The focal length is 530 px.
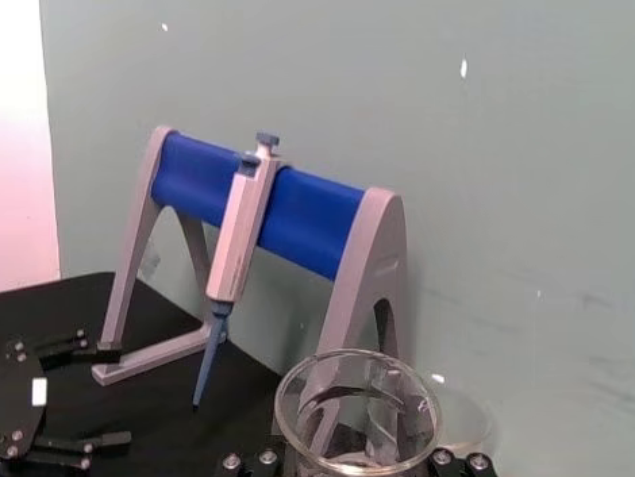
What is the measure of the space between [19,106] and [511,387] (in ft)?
3.04

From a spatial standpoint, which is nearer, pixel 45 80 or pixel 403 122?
pixel 403 122

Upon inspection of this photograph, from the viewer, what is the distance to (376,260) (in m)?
0.37

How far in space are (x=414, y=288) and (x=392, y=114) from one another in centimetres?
15.3

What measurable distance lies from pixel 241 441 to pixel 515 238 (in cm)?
31.8

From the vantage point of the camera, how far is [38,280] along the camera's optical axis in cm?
106.0

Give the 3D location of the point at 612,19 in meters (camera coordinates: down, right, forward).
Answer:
(-0.136, 0.184, 0.328)

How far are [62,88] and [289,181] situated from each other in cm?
68.1

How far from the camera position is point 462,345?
17.49 inches

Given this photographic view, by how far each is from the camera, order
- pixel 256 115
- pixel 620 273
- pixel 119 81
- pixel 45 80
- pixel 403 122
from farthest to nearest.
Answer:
pixel 45 80 > pixel 119 81 > pixel 256 115 > pixel 403 122 > pixel 620 273

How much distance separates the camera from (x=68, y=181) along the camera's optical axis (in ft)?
3.19

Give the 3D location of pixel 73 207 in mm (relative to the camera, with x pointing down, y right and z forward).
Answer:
(-56, -444, 973)

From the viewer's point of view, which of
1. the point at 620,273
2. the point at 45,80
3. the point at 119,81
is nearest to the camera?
the point at 620,273

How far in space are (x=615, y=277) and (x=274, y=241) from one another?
247 millimetres

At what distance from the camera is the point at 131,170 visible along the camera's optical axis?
0.80 m

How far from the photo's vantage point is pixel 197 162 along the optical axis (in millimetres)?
497

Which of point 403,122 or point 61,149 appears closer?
point 403,122

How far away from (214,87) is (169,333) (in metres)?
0.32

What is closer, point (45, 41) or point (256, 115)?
point (256, 115)

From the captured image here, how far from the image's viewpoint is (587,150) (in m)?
0.35

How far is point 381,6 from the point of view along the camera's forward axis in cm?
44.4

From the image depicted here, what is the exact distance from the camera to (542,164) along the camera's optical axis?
37.3cm

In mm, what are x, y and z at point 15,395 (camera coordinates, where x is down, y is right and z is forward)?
(102, -196, 343)
